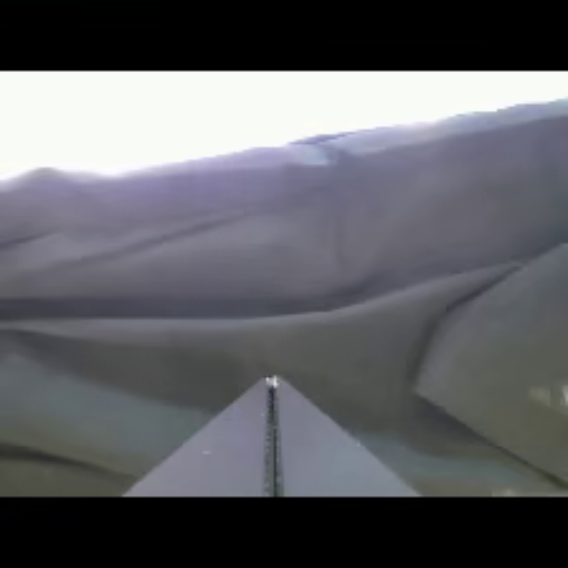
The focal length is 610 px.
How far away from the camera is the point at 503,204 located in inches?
14.59

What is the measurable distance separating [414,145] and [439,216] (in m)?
0.046

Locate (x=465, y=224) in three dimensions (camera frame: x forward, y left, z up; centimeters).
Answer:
(37.3, -12.3, 4.3)

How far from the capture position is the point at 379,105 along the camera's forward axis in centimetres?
39.0

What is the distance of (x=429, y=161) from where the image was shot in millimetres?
372

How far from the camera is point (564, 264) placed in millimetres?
360

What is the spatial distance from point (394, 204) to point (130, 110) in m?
0.180

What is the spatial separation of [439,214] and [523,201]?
51 millimetres

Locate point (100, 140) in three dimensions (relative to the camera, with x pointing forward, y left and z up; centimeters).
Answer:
(39.6, 10.7, 10.0)

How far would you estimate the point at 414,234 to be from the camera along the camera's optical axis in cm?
37.3

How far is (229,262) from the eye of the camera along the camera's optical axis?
0.361 meters

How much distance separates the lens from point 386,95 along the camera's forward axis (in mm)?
390

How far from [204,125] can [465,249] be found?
0.183 meters

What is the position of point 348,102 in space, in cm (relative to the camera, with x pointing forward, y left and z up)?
(39.1, -5.4, 12.3)

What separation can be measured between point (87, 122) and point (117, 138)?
0.023m

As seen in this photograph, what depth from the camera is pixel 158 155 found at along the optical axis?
0.394 m

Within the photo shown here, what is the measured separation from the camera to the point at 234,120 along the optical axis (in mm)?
393

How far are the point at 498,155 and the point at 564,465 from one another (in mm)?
190
